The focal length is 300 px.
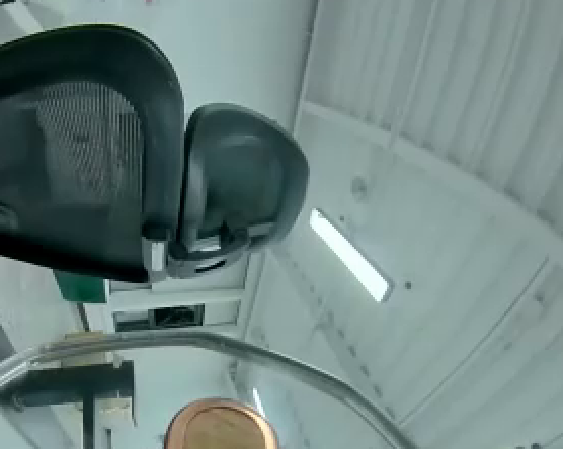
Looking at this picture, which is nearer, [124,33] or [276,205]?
[124,33]

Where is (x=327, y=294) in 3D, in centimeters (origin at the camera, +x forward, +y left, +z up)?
(327.5, -50.6, -73.8)

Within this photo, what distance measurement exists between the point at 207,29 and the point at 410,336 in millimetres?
3262

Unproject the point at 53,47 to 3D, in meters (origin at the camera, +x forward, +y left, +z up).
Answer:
(0.195, 0.167, 0.152)

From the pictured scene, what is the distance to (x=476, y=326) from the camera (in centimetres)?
174.7

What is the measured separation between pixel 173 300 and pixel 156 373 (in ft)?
4.876

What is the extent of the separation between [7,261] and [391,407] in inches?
126.74

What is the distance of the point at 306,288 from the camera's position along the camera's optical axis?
11.695 feet

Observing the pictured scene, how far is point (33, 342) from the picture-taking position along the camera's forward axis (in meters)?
1.758

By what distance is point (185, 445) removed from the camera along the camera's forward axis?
0.258 feet

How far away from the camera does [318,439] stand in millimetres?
3144

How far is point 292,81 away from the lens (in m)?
3.427

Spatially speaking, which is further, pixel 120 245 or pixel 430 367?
pixel 430 367

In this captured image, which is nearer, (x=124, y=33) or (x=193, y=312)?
(x=124, y=33)

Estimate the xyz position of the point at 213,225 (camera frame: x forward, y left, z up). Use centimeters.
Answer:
(42.6, 9.4, 0.0)

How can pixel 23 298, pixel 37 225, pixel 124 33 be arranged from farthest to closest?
pixel 23 298
pixel 37 225
pixel 124 33

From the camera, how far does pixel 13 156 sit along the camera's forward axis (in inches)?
10.97

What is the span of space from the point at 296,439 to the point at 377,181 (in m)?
3.294

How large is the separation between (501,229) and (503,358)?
74.5cm

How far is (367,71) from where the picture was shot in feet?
9.049

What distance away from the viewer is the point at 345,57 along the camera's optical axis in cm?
302.1

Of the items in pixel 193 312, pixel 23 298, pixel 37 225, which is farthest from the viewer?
pixel 193 312

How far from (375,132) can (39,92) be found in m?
2.552
